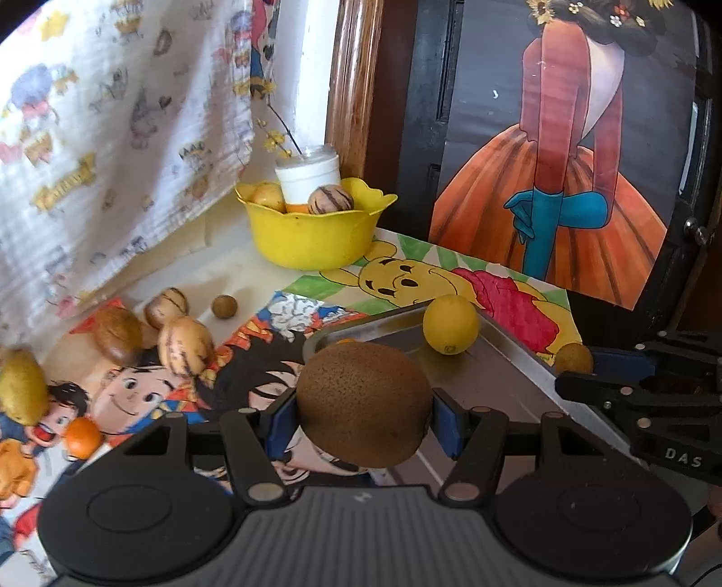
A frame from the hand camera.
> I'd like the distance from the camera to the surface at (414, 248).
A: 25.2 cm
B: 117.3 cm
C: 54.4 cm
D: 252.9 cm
C
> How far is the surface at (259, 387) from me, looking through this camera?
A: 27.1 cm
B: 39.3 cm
A
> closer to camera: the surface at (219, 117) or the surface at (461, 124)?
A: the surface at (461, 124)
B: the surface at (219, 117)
B
